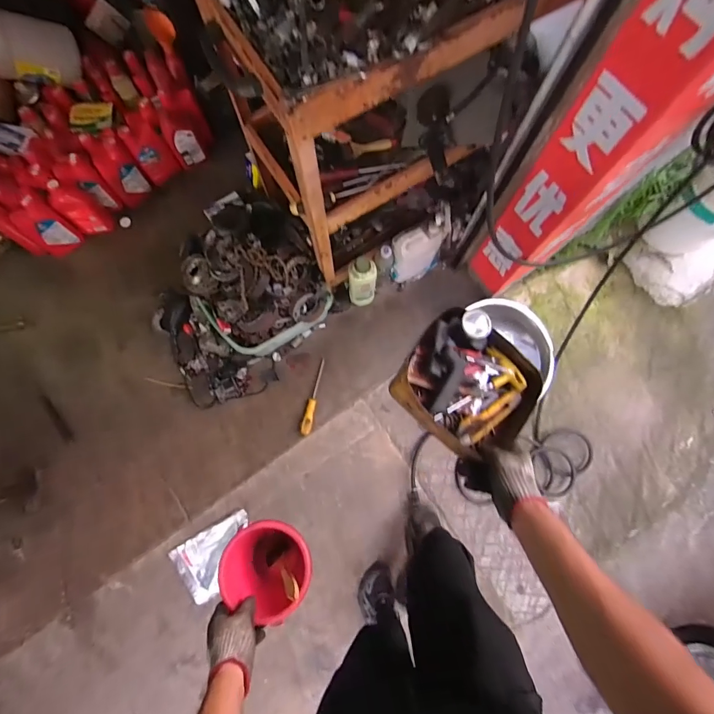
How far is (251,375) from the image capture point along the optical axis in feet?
4.301

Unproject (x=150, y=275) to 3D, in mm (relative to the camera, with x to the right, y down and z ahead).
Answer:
(-739, -290, 1386)

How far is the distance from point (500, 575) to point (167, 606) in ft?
3.645

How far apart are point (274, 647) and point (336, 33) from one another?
1556 millimetres

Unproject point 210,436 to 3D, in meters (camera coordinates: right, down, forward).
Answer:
(-0.481, 0.261, 1.271)

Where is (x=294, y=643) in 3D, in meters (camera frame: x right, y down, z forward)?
(-0.196, 0.901, 1.219)

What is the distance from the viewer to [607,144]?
70.6 centimetres

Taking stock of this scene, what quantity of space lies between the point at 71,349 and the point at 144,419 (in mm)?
356

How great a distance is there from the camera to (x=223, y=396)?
1.275m

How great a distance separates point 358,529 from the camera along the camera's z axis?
1259 millimetres

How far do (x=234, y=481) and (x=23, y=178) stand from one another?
1191 millimetres

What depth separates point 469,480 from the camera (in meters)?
0.590

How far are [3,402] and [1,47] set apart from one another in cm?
112.9

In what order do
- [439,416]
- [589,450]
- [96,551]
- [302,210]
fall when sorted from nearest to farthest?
[439,416] < [302,210] < [96,551] < [589,450]

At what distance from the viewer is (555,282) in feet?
5.043

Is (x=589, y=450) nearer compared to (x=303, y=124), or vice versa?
(x=303, y=124)

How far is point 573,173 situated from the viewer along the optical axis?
808 millimetres

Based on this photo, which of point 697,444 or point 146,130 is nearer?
point 146,130

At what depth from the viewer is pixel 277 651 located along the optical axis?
1.217 metres

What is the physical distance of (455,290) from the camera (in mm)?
1482

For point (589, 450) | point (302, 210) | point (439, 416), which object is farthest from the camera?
point (589, 450)

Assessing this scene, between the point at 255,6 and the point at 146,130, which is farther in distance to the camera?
the point at 146,130

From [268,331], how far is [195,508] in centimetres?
59.7
